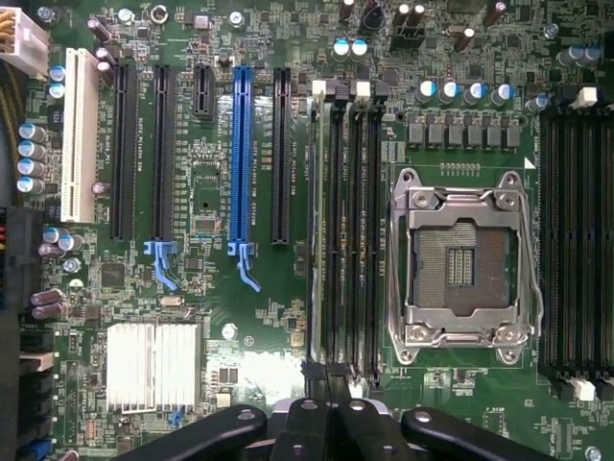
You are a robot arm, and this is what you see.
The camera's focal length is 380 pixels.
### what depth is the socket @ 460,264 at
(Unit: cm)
20.1 centimeters.

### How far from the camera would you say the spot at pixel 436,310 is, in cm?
19.8 centimeters.

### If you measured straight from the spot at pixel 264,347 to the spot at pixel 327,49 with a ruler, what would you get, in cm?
16.4 centimeters.

